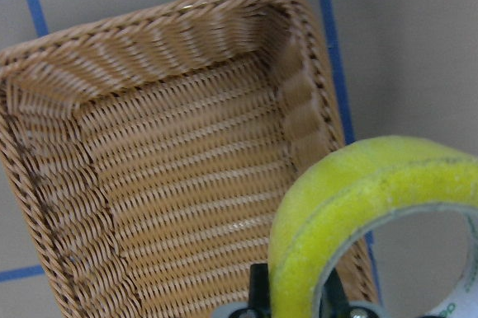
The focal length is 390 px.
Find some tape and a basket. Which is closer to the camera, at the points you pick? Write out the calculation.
Tape: pixel (377, 180), depth ≈ 11.9 cm
Basket: pixel (158, 127), depth ≈ 33.4 cm
Compare the depths: 11.9 < 33.4
Answer: tape
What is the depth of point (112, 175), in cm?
34.1
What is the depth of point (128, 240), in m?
0.354
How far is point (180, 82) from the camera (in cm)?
32.5
